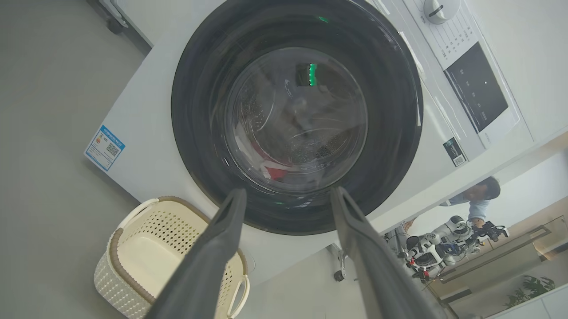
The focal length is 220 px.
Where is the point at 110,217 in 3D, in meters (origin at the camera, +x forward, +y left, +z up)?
(0.511, 0.423, -0.113)

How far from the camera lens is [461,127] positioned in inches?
16.09

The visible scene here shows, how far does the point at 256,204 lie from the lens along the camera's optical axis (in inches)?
18.70

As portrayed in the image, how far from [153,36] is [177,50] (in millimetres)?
773

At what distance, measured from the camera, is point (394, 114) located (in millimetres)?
384

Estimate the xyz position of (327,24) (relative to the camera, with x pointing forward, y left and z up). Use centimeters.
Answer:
(35.0, -6.9, 24.1)

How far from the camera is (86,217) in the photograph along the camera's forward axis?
1.540 ft

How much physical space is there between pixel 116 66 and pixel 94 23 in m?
0.262

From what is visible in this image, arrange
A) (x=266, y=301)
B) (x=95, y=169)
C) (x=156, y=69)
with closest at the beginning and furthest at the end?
(x=156, y=69)
(x=95, y=169)
(x=266, y=301)

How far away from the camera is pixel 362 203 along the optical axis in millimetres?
456

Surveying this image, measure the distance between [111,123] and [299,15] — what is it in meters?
0.458

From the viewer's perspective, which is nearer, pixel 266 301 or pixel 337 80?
pixel 337 80

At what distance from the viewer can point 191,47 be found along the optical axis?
375mm

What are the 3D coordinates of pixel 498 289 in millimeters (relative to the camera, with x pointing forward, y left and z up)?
(3334, -3447, -1921)

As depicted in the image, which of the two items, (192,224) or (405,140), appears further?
(192,224)

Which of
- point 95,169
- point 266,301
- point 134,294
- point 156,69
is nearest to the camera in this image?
point 134,294

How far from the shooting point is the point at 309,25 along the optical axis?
0.359 meters

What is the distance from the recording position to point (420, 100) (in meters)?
0.361

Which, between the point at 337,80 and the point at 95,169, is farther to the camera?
the point at 95,169

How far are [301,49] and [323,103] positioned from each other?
0.110m

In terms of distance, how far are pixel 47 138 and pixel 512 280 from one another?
210.87 inches

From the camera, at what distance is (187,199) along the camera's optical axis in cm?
53.8

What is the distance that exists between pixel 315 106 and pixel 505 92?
0.359 m
